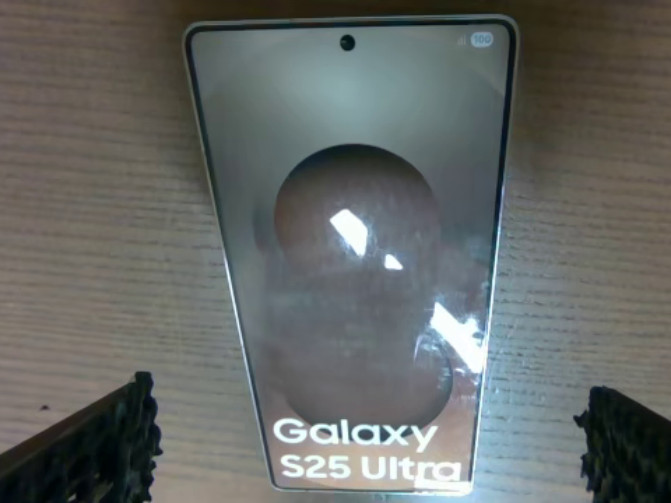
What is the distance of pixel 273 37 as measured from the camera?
10.2cm

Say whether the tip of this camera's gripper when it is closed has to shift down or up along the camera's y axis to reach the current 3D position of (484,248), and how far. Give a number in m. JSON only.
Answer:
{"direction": "up", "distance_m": 0.035}

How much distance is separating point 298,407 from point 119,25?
0.396ft

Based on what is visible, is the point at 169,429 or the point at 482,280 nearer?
the point at 482,280

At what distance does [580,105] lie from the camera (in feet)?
0.37

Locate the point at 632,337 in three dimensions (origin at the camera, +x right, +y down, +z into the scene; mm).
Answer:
(99, 29, 141)

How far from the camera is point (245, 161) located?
11.6cm

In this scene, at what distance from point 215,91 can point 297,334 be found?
0.235 feet

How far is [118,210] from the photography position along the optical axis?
139 mm

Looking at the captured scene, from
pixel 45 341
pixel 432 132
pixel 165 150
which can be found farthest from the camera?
pixel 45 341

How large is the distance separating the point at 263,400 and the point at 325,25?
0.378 ft

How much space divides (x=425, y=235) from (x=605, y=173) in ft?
0.18

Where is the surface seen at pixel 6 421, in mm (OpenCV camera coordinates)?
(-123, 64, 183)

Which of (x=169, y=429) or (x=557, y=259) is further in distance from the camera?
(x=169, y=429)

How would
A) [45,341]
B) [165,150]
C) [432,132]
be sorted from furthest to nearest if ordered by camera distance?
1. [45,341]
2. [165,150]
3. [432,132]

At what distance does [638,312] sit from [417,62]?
0.352ft

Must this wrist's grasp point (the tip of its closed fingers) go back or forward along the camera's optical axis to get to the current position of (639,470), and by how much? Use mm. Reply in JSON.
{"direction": "back", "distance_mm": 23}

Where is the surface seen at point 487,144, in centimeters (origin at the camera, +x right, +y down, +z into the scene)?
(3.7, -2.6, 10.8)

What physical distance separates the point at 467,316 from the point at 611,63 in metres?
0.08

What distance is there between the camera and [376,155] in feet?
0.37

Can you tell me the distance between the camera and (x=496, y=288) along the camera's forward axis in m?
0.14

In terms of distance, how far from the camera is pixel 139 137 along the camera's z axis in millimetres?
128

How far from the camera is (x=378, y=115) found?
0.11 m

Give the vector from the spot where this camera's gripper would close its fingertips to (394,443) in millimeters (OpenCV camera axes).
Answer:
(12, 34, 63)

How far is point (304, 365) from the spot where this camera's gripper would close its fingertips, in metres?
0.05

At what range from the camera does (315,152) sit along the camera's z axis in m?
0.11
